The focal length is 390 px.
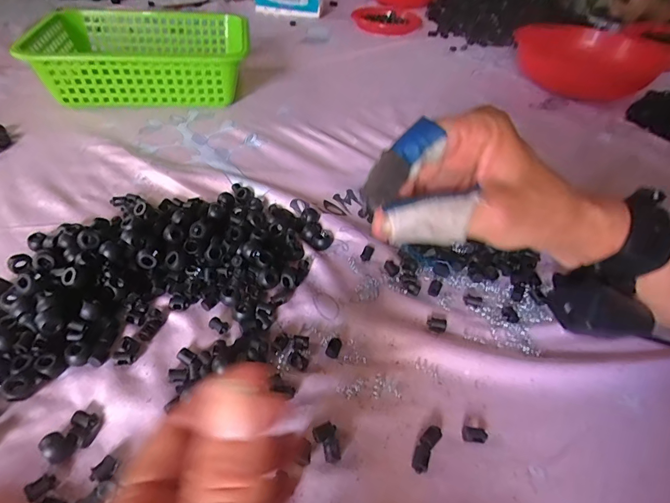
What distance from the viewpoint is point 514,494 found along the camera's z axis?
0.237 m

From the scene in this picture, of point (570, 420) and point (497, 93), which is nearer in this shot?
point (570, 420)

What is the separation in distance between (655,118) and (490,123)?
571 mm

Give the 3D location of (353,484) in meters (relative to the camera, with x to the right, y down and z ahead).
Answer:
(0.010, 0.140, 0.234)

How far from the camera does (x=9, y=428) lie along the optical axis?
0.230m

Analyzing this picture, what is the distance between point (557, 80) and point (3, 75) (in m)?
0.896

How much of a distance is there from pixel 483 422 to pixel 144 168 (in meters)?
0.411

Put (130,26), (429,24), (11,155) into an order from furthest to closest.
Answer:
(429,24) → (130,26) → (11,155)

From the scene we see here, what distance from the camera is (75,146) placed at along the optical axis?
1.525 feet

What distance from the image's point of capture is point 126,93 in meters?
0.527

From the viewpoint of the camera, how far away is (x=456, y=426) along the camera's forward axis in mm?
268

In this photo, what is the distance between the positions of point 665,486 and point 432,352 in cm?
15.6

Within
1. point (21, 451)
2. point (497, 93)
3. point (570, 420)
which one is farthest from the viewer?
point (497, 93)

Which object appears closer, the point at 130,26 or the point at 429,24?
the point at 130,26

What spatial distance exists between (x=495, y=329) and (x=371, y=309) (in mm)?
100

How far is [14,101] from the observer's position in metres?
0.525

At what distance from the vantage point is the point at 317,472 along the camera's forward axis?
236 mm

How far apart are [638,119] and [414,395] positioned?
1.970 ft

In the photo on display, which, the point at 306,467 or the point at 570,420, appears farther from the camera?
the point at 570,420

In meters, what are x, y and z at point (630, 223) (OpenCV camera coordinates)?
(0.176, -0.016, 0.249)

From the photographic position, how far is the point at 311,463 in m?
0.239

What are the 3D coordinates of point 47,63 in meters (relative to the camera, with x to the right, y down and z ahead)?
(-0.361, -0.235, 0.479)

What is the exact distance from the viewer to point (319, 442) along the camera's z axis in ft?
0.808
